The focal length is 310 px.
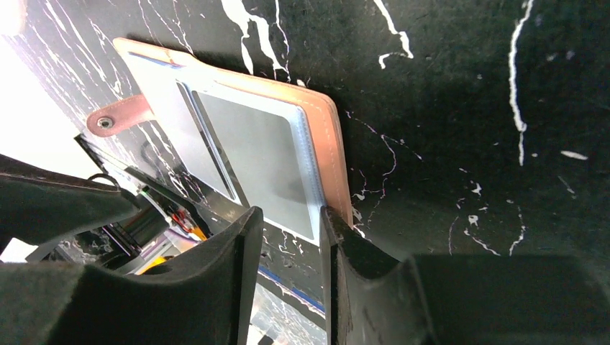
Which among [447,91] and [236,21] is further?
[236,21]

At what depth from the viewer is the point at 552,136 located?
6.9 cm

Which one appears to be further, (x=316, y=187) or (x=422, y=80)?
(x=316, y=187)

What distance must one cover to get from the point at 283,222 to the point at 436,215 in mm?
92

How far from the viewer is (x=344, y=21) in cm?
8.5

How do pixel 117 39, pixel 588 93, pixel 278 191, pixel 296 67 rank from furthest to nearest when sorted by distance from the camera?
pixel 117 39
pixel 278 191
pixel 296 67
pixel 588 93

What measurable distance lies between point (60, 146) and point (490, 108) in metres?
0.724

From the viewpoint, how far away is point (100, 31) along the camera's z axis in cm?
19.9

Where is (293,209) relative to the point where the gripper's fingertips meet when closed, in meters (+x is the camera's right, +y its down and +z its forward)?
(0.001, 0.000, 0.011)

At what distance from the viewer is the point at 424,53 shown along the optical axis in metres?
0.076

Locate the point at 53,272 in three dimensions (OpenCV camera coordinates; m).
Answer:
(-0.026, 0.010, 0.032)

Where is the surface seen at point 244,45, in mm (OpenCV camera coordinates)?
(-23, -49, 117)

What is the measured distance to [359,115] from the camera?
103 millimetres

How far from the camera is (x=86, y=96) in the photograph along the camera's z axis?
342 mm

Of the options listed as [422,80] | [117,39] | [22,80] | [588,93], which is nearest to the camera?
[588,93]

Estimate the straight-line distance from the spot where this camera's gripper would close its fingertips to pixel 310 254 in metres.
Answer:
0.071

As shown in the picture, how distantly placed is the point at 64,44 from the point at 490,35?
334 mm

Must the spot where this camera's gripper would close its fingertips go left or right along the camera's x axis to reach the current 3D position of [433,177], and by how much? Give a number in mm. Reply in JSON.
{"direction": "right", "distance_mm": 49}

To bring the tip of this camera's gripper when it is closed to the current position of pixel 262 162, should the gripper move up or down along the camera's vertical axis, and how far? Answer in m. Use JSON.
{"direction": "up", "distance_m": 0.024}

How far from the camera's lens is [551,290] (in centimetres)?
3.2

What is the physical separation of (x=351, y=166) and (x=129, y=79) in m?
0.184

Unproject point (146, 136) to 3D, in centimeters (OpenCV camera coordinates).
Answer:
(-14.8, -3.6, 28.9)

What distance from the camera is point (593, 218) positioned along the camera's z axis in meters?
0.075

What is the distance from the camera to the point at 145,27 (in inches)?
6.21

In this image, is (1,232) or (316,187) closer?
(316,187)

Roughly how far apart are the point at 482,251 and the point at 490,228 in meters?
0.013

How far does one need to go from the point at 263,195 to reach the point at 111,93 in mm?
197
